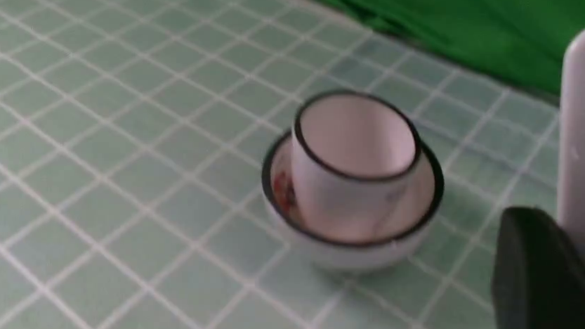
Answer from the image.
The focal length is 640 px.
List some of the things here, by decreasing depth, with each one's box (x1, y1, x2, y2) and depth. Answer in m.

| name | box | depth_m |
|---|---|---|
| white cup | [291, 91, 422, 242] | 0.409 |
| white bowl | [261, 131, 445, 272] | 0.365 |

